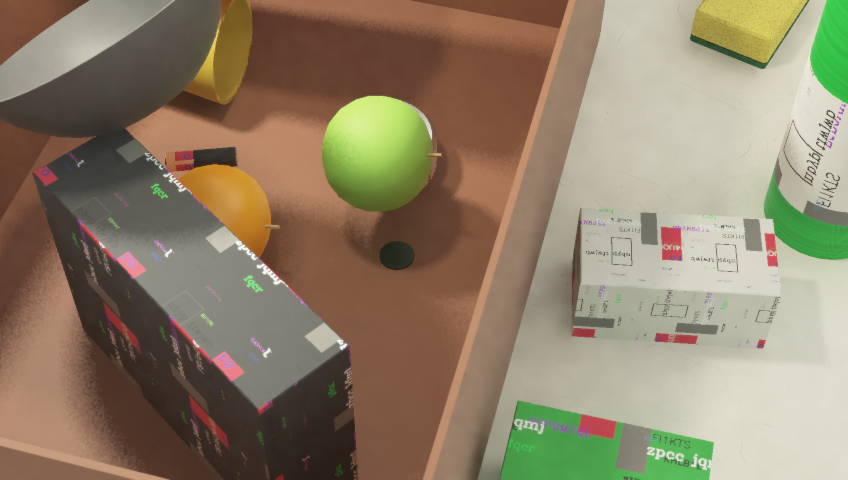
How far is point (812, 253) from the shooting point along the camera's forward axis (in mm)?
1010

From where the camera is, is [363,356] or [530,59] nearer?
[363,356]

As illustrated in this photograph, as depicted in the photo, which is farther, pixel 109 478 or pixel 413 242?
pixel 413 242

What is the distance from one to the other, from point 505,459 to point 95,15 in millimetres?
406

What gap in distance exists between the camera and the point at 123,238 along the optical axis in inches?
31.54

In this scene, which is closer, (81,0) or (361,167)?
(361,167)

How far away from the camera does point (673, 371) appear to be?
0.949 meters

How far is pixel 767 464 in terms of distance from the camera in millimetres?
904

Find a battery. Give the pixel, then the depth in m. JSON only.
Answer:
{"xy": [201, 158], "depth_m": 0.978}

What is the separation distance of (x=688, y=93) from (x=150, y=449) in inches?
20.41

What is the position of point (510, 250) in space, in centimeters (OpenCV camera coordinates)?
(5.0, 0.6, 78.7)

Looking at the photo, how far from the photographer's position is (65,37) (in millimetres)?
922

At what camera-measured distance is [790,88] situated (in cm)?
112.2

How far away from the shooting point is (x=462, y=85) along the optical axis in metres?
1.117

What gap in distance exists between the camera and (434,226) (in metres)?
1.024

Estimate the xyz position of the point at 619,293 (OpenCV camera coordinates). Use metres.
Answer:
(0.132, 0.036, 0.923)

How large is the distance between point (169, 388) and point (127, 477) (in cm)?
21.2

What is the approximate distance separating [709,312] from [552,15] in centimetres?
33.5
